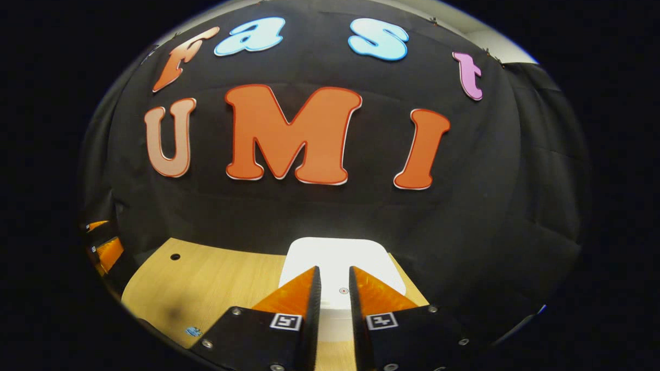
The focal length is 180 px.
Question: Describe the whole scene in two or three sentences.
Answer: A fisheye view shows a black cloth backdrop with colourful cut-out letters spelling "Fast UMI". In front of it is a light wooden surface with a white, rounded object on it. Two black and orange gripper fingers with small square markers reach in from the bottom.

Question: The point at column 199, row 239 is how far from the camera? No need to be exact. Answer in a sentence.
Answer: The camera sees the point at column 199, row 239 at a depth of 56 cm.

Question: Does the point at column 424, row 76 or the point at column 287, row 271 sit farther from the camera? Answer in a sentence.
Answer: Of the pair the point at column 424, row 76 and the point at column 287, row 271, the one farther out is the point at column 424, row 76.

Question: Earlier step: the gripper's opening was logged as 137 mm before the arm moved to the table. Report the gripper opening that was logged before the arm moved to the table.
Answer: 137 mm

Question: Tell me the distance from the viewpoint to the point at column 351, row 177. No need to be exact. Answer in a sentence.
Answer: The estimated depth of the point at column 351, row 177 from the camera is 48 cm.

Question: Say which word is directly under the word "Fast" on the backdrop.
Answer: The word "UMI" is under the word "Fast".

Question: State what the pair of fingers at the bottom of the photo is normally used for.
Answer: Gripping and picking up objects

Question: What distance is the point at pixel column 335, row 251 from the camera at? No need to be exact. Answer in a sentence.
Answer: The depth at the point at pixel column 335, row 251 is 32 cm.

